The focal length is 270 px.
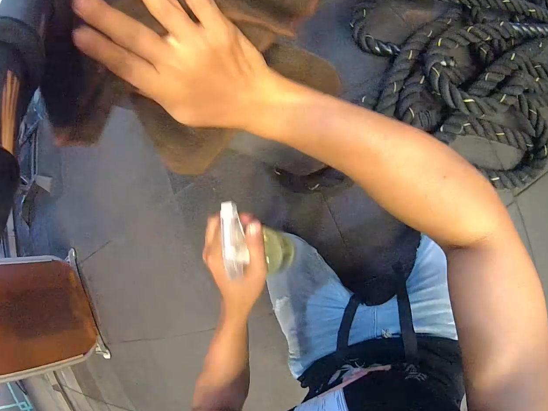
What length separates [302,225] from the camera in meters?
0.77

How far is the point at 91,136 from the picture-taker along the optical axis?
0.18 metres

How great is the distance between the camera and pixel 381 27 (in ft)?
2.09

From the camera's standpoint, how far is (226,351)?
1.118ft

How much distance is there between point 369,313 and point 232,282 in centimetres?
32.5

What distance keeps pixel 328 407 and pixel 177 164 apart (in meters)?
0.34

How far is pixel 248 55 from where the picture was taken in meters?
0.19

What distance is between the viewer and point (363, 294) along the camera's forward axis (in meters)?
0.65

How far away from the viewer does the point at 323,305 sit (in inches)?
21.67

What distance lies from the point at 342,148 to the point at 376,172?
3.3 cm

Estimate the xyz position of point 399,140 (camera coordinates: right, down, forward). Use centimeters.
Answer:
(9.8, -4.9, 19.0)

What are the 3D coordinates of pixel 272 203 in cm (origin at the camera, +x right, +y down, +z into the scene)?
(-0.4, -0.5, 80.3)

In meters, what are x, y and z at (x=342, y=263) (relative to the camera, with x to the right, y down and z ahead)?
(0.185, 0.157, 0.702)

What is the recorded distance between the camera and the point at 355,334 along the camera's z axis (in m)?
0.47

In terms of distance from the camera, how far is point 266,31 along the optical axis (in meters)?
0.17

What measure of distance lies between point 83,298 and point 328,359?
4.752ft
